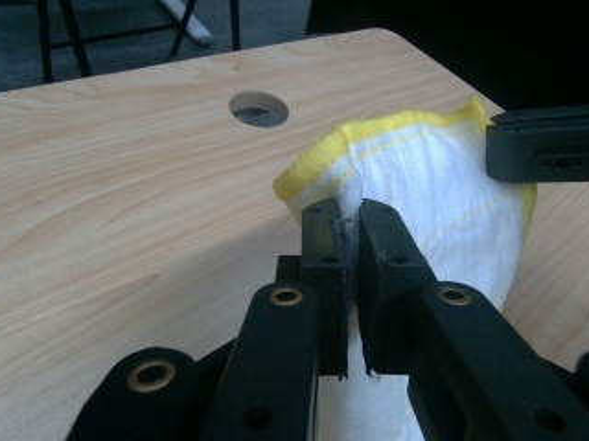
Can you tell how far the cloth @ (x=433, y=184) is from the camera?
A. 136 mm
B. 63 mm
A. 136 mm
At what distance from the camera does pixel (x=212, y=245) appear?
A. 242 mm
B. 346 mm
A. 242 mm
As seen in the photo, which lies farther from the camera: pixel (x=59, y=401) or pixel (x=35, y=166)?
A. pixel (x=59, y=401)
B. pixel (x=35, y=166)
B. pixel (x=35, y=166)
